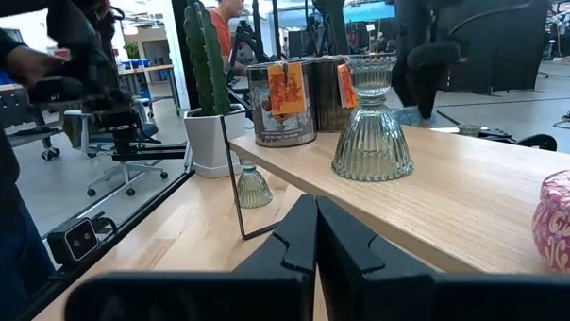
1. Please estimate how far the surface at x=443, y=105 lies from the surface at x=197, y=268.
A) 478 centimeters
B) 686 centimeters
A) 478 centimeters
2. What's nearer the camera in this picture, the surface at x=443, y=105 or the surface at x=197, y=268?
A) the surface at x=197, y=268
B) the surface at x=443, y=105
A) the surface at x=197, y=268
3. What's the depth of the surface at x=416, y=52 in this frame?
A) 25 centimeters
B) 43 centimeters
B) 43 centimeters
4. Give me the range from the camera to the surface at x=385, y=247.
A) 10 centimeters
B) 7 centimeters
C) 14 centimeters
B) 7 centimeters
